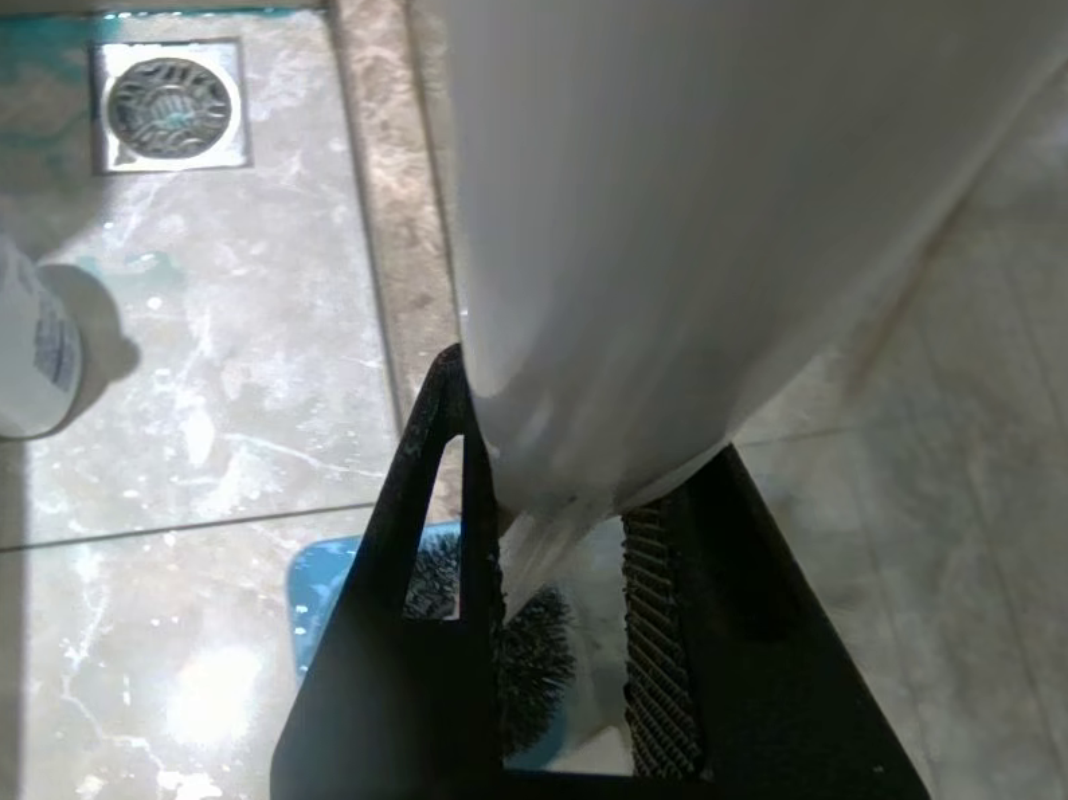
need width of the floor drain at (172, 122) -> 9.3 cm
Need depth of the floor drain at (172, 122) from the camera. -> 57.5 cm
